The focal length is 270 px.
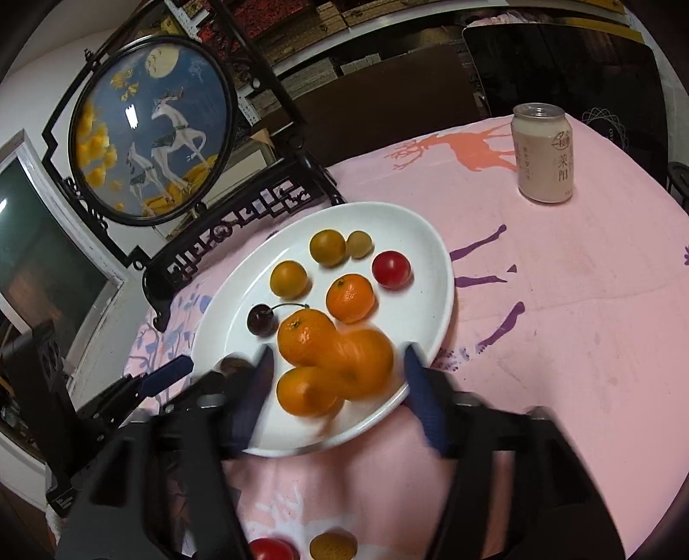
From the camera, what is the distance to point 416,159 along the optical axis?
353 mm

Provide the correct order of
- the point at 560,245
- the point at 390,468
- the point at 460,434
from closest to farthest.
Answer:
the point at 460,434
the point at 390,468
the point at 560,245

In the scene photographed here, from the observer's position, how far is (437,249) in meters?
0.18

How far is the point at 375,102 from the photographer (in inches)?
31.39

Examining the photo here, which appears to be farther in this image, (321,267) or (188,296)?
(188,296)

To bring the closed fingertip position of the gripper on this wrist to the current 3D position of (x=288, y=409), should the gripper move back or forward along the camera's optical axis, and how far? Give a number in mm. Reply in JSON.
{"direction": "forward", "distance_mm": 25}

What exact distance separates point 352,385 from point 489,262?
14.2 centimetres

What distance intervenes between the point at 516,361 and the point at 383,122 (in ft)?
3.15

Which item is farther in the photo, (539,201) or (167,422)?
(539,201)

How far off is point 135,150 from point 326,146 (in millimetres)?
817

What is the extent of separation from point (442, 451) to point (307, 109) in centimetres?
109.3

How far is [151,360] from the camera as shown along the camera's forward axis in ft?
1.15

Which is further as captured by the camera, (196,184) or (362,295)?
(196,184)

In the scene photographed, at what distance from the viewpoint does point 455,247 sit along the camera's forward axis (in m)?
0.21

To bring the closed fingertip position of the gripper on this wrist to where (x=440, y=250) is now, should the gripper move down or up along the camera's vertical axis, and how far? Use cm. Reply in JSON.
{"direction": "up", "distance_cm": 5.9}

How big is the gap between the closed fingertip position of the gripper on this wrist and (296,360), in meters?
0.06

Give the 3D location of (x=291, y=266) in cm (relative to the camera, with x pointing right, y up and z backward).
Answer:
(-4.6, 1.4, -24.6)

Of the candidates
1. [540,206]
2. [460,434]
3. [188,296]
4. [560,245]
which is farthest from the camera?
[188,296]

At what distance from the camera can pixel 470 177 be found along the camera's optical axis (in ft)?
0.88

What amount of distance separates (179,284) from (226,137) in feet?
0.93

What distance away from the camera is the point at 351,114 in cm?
85.4

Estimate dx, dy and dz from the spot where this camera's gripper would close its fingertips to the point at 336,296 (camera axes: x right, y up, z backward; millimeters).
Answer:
(-5, 25, -67)

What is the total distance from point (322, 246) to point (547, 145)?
0.23m

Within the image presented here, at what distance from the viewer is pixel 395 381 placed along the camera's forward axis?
0.14 meters

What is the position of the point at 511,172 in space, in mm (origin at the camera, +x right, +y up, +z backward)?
(200, 128, -245)

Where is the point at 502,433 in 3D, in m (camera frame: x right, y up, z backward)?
(0.051, -0.048, -0.062)

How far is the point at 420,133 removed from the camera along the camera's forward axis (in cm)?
83.7
